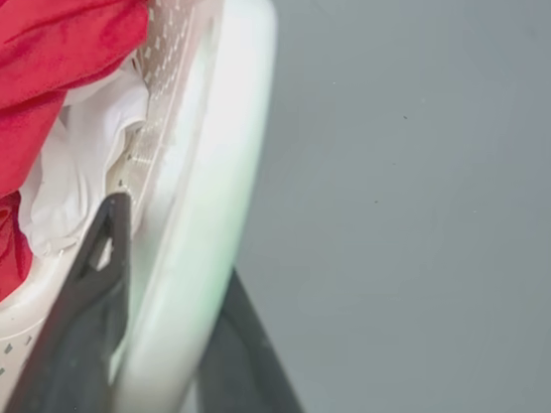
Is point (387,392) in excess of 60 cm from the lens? nope
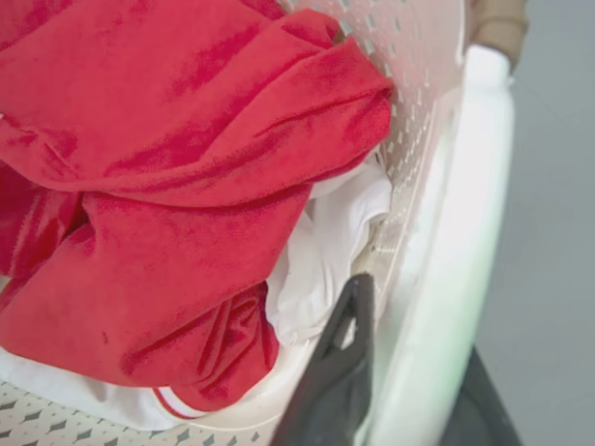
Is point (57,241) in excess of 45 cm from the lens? nope
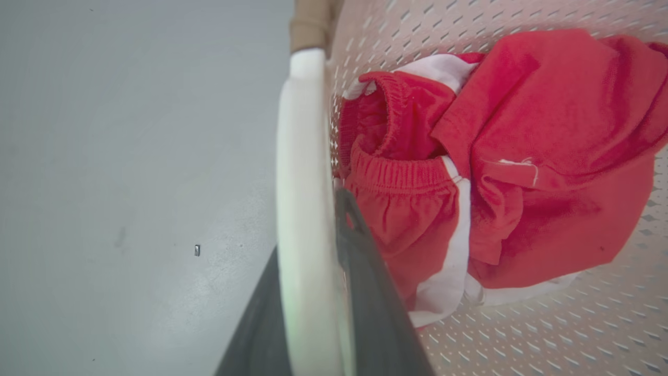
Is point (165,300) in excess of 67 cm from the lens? nope
